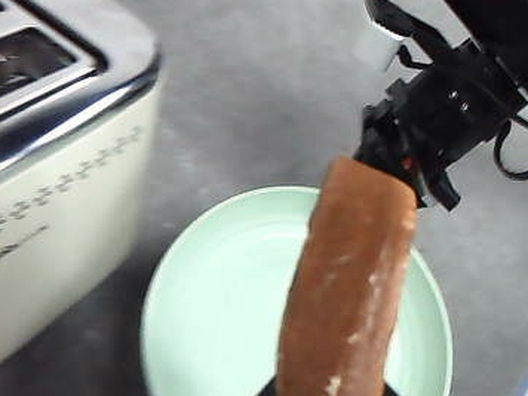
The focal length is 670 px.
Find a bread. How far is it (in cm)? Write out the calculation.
Position in the image: (338, 310)
Edges: (278, 354), (383, 375)
Size in the image = sqrt((383 - 278)**2 + (375 - 354)**2) = 107 px
Real size ~ 1.5 cm
Distance from the camera = focal length * real size / size in the image = 670 * 1.5 / 107 = 9.4 cm
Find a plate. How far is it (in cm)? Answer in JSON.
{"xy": [214, 325], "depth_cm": 47.1}
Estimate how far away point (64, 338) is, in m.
0.45
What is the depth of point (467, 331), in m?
0.56
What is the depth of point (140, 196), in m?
0.44
